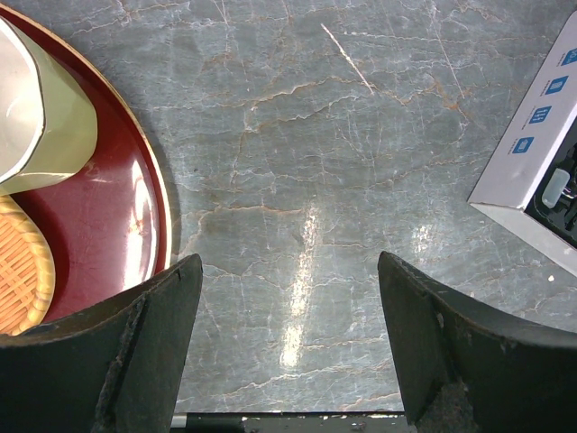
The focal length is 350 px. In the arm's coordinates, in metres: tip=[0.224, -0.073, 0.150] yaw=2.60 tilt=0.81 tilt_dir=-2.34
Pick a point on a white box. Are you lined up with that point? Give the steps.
White box: pixel (519, 162)
Going straight down, the gripper lands at: (251, 223)
Offset right in the picture ≈ 0.222 m
Offset up in the picture ≈ 0.048 m
Picture right, in the arm's axes = (cos(yaw), sin(yaw)) = (cos(2.60), sin(2.60)) = (-0.857, 0.516)
Picture up, in the arm's axes = (-sin(yaw), cos(yaw)) = (-0.516, -0.857)
Move = offset right · picture right + offset up · picture up = 0.222 · (-0.857, 0.516) + 0.048 · (-0.516, -0.857) = (-0.215, 0.073) m
Goal = tip + move = (0.224, -0.073) + (-0.215, 0.073) = (0.009, 0.000) m
Length of the move = √((-0.215)² + 0.073²) = 0.227 m
Lined up (within 0.02 m)? 0.227 ≥ 0.02, so no
